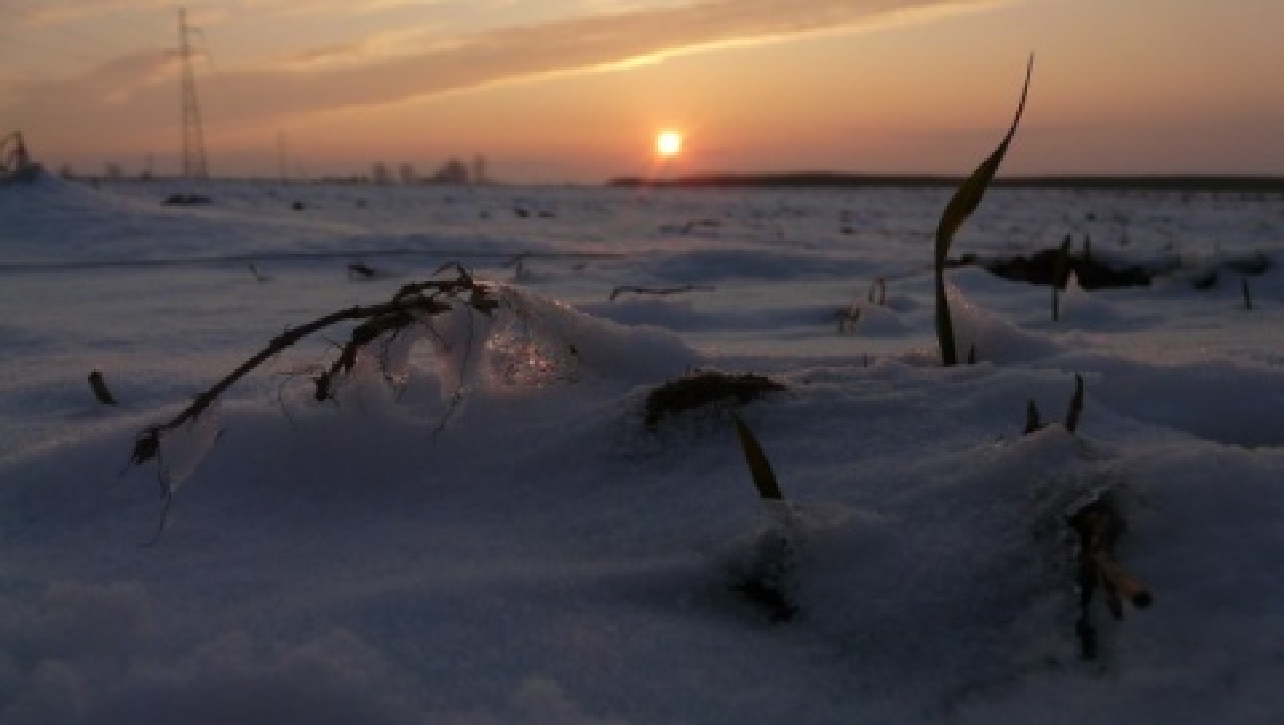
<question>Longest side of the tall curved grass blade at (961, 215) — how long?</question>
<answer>about 0.102 m</answer>
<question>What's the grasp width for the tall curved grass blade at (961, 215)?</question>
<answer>about 0.007 m</answer>
